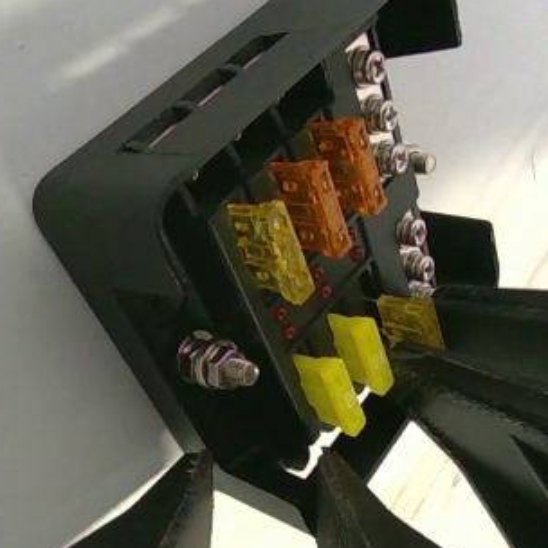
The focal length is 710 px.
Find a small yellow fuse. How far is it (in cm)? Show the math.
Pixel: (410, 318)
Edge pixels: (383, 320), (439, 323)
Size in the image = sqrt((439 - 383)**2 + (323 - 320)**2) = 56 px
Physical size ~ 1.2 cm
Distance from the camera = focal length * physical size / size in the image = 710 * 1.2 / 56 = 15.2 cm
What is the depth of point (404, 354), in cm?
15.8
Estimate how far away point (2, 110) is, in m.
0.11
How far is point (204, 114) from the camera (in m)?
0.11
